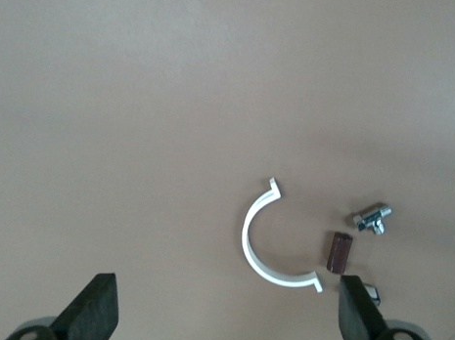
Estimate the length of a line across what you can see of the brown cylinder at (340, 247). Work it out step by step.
Actual size ≈ 6.6 cm
Endpoints: (334, 273), (344, 233)
Apparent size = √((344 - 334)² + (273 - 233)²) = 41 px
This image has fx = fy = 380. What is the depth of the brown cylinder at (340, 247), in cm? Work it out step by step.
Depth = focal length × actual size / apparent size = 380 × 6.6 / 41 = 61.2 cm
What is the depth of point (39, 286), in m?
0.669
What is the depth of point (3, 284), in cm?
67.2
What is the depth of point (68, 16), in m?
0.577
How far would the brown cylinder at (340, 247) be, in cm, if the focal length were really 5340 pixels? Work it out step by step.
Depth = focal length × actual size / apparent size = 5340 × 6.6 / 41 = 859.6 cm
